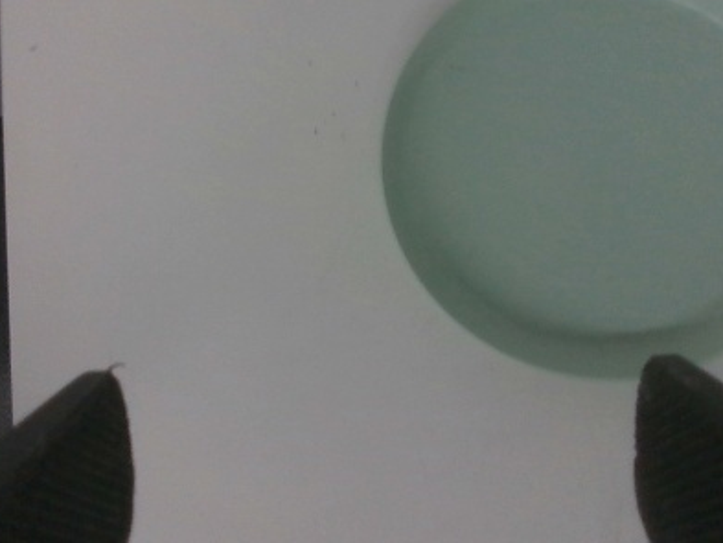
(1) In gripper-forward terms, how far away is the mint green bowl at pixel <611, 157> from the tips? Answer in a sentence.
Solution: Projected onto the approach axis, the distance from the fingertips to the mint green bowl at pixel <611, 157> comes to 25.4 centimetres.
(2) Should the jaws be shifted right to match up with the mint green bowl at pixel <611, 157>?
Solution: Yes
